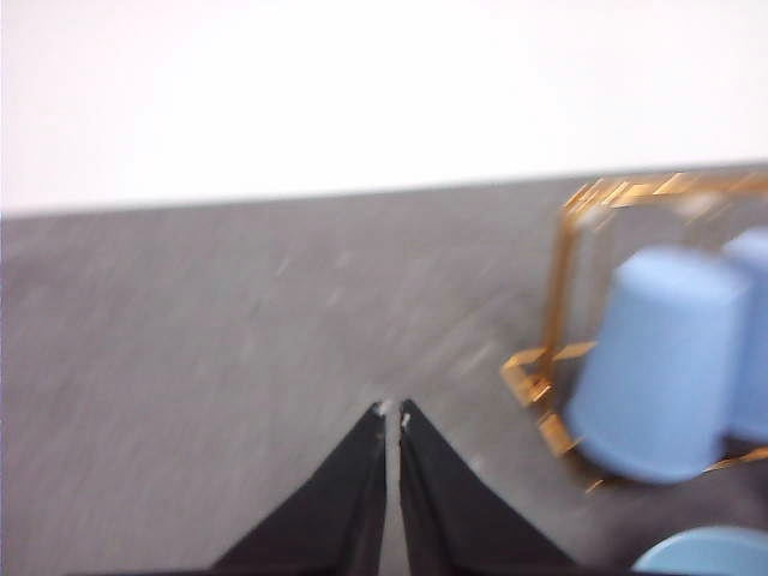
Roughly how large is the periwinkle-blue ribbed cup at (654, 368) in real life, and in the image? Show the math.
True size ≈ 12.9 cm
Edge pixels: (635, 479), (675, 248)
Size in pixels = sqrt((675 - 635)^2 + (479 - 248)^2) = 234 px
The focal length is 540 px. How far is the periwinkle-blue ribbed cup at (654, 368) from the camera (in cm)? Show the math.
Distance from the camera = focal length * true size / size in pixels = 540 * 12.9 / 234 = 29.8 cm
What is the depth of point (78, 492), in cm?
34.3
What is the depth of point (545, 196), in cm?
74.7
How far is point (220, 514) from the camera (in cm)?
33.1
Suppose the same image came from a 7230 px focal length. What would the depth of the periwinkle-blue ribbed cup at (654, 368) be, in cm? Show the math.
Distance from the camera = focal length * true size / size in pixels = 7230 * 12.9 / 234 = 398.6 cm
